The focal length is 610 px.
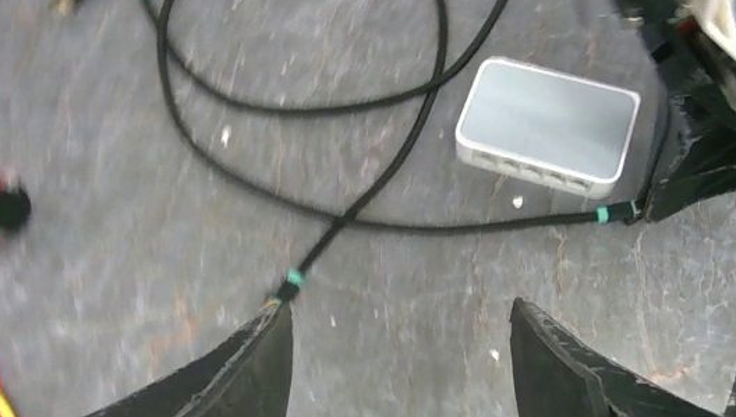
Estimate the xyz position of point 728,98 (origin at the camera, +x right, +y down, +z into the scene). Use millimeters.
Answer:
(153, -47, 247)

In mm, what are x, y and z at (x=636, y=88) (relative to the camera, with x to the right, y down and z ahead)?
(182, -81, 400)

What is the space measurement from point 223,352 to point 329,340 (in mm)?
249

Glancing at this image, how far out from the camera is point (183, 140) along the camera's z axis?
430 millimetres

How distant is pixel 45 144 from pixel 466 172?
0.296m

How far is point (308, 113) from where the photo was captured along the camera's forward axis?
1.390 ft

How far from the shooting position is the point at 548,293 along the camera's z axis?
348 mm

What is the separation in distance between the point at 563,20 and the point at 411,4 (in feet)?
0.366

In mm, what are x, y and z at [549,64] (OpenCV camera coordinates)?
(127, -100, 417)

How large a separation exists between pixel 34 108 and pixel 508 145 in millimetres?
342

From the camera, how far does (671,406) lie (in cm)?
8.0

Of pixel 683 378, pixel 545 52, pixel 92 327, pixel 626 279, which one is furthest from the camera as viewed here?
pixel 545 52

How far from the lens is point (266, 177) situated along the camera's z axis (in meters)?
0.408

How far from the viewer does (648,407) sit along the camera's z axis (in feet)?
0.261

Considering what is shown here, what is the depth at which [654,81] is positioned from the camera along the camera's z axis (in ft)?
1.314

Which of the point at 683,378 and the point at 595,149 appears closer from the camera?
the point at 683,378

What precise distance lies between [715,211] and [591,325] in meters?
0.109

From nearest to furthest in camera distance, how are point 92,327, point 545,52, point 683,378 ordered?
point 683,378
point 92,327
point 545,52

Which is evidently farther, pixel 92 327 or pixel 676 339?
pixel 92 327

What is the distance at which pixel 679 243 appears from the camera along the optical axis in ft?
1.148

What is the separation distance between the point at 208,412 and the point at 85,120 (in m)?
0.414

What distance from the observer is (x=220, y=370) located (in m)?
0.100
